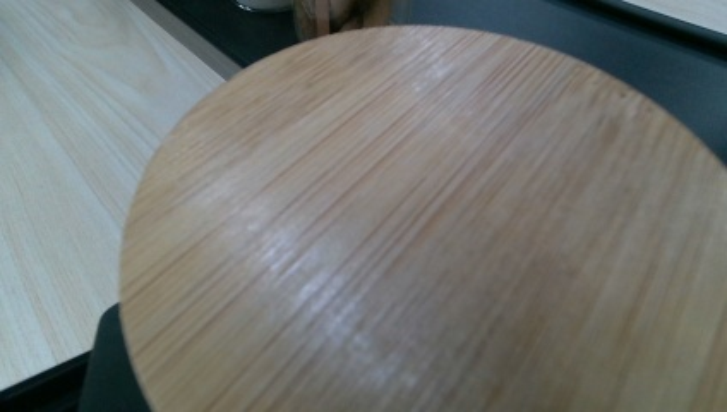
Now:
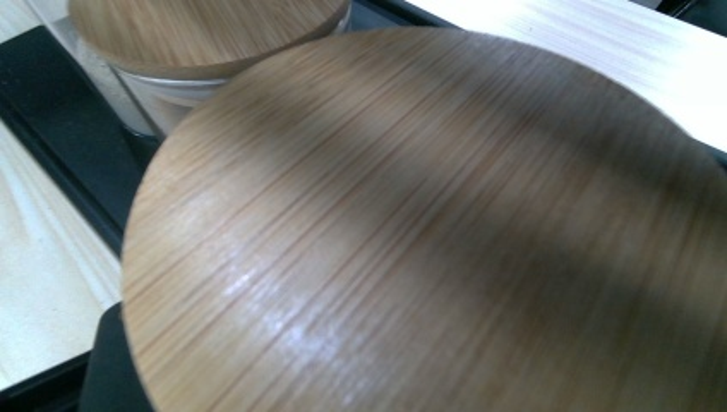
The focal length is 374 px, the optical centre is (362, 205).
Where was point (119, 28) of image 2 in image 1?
out of view
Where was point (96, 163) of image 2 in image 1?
[220, 24]
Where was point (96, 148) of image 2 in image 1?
[219, 16]
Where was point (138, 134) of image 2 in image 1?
[250, 9]
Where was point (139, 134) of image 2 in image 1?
[251, 9]
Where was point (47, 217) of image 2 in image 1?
[181, 62]
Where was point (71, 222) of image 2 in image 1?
[198, 65]
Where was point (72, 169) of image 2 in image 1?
[203, 26]
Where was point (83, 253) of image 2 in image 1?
[208, 82]
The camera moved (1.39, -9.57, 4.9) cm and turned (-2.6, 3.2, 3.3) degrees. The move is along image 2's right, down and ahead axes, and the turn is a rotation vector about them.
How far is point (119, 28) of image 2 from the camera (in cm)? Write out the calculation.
Match in image 1: out of view, so can't triangulate
Depth by eye ~ 8.1 cm
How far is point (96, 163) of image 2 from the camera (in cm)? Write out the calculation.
Match in image 1: (220, 24)
Lens distortion: small
Without the rotation = (220, 24) rotated by (2.6, -3.2, -3.3) degrees = (181, 7)
Shift in y = 7 - 163 = -156 px
Pixels from centre = 7 - 205 = -198 px
Depth = (focal length * move down - pixels from centre * move ahead) / shift = (374 * (-9.57) - (-198) * 4.9) / (-156) = (-3579.18 - (-970.2)) / (-156) = -2608.98 / (-156) = 16.7 cm
